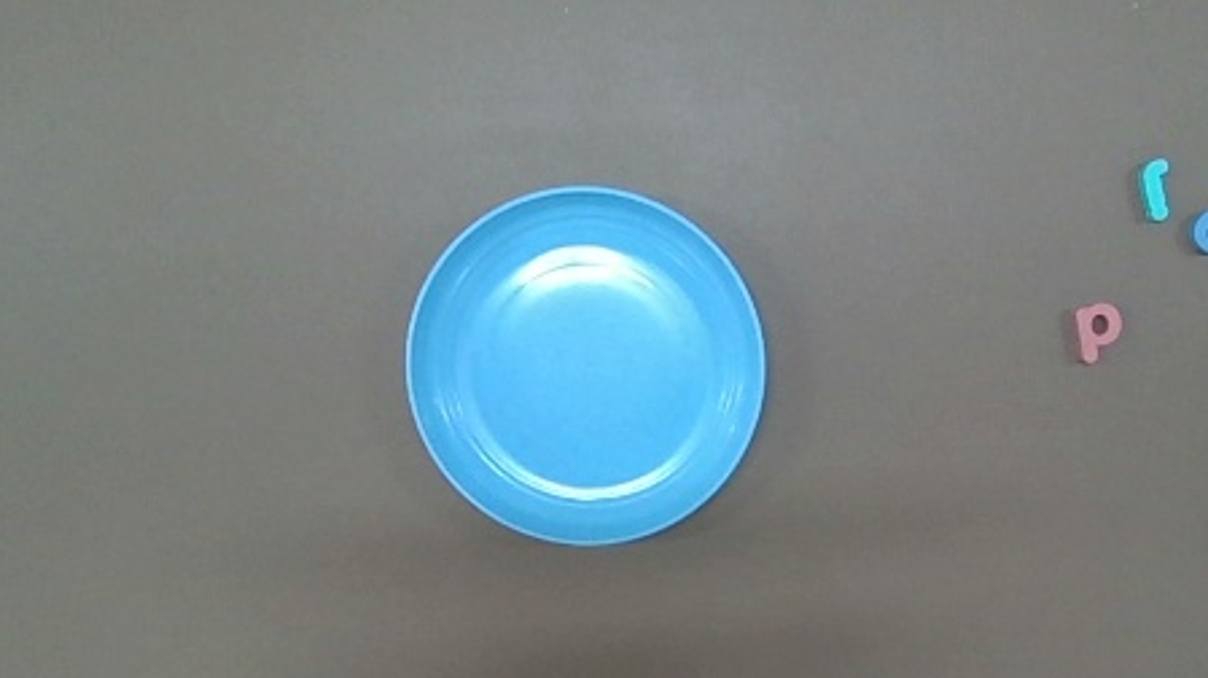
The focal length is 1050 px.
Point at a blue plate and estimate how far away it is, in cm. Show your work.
Position in the image: (582, 337)
Edges: (585, 186), (585, 544)
Apparent span = 544 - 186 = 358 px
True span: about 19.9 cm
Depth = focal length * true span / apparent span = 1050 * 19.9 / 358 = 58.4 cm
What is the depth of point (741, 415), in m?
0.588
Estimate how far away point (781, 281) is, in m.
0.593
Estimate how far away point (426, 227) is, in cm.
58.3
